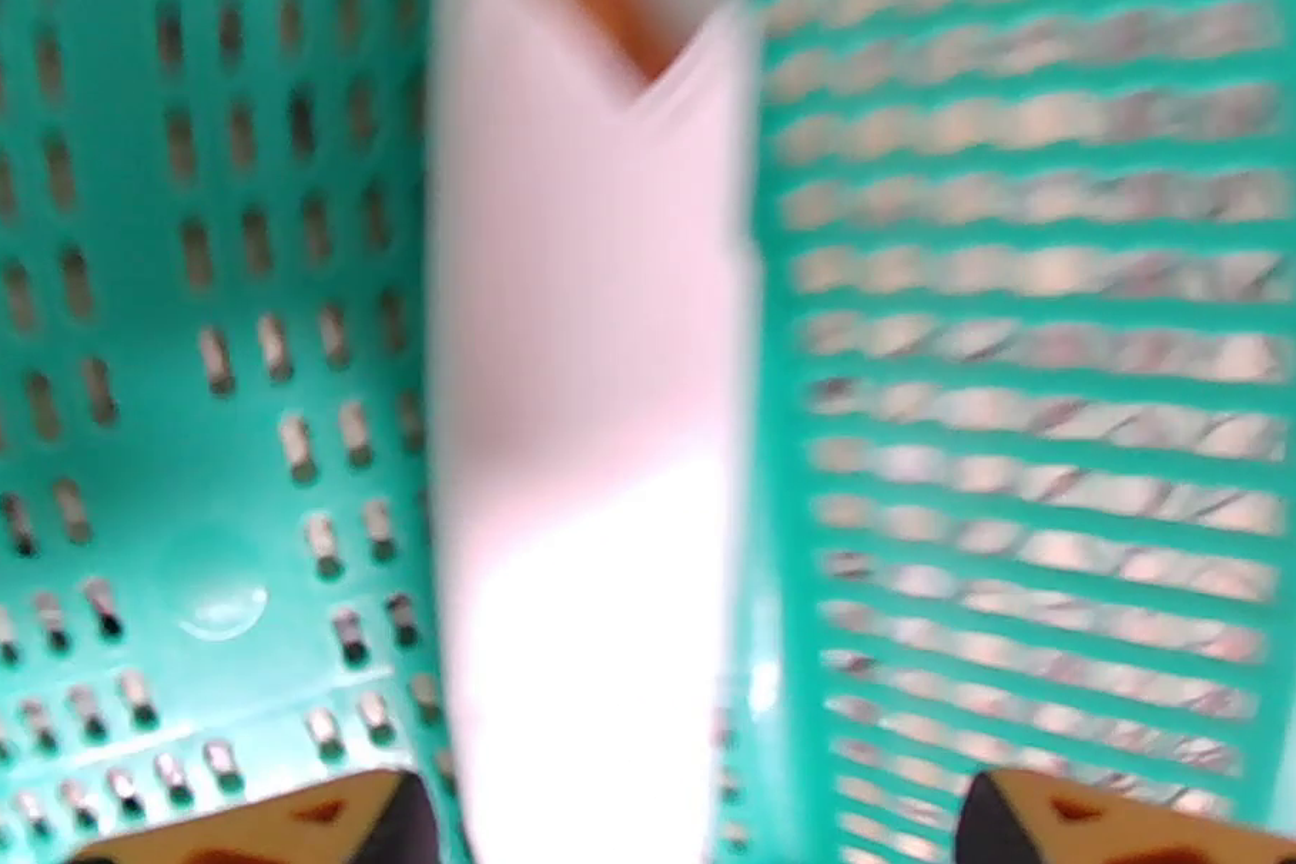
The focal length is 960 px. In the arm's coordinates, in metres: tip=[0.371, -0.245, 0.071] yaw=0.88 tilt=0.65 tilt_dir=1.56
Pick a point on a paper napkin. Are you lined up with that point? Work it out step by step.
Paper napkin: pixel (585, 444)
Spot straight below the gripper: (493, 650)
Gap right in the picture: about 0.011 m
Gap up in the picture: about 0.031 m
Picture right, in the arm's axes = (cos(yaw), sin(yaw)) = (cos(0.88), sin(0.88)) = (0.637, 0.771)
Picture up, in the arm's axes = (-sin(yaw), cos(yaw)) = (-0.771, 0.637)
Move = gap right * picture right + gap up * picture up = 0.011 * (0.637, 0.771) + 0.031 * (-0.771, 0.637) = (-0.017, 0.028) m
Goal = tip + move = (0.371, -0.245) + (-0.017, 0.028) = (0.354, -0.217) m
Distance to move = sqrt((-0.017)^2 + 0.028^2) = 0.033 m
Lined up (within 0.02 m)? 0.033 >= 0.02, so no
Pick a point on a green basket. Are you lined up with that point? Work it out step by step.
Green basket: pixel (1040, 218)
Spot straight below the gripper: (493, 650)
Gap right in the picture: about 0.067 m
Gap up in the picture: about 0.062 m
Picture right, in the arm's axes = (cos(yaw), sin(yaw)) = (cos(0.88), sin(0.88)) = (0.637, 0.771)
Picture up, in the arm's axes = (-sin(yaw), cos(yaw)) = (-0.771, 0.637)
Move = gap right * picture right + gap up * picture up = 0.067 * (0.637, 0.771) + 0.062 * (-0.771, 0.637) = (-0.005, 0.091) m
Goal = tip + move = (0.371, -0.245) + (-0.005, 0.091) = (0.366, -0.154) m
Distance to move = sqrt((-0.005)^2 + 0.091^2) = 0.091 m
Lined up (within 0.02 m)? 0.091 >= 0.02, so no
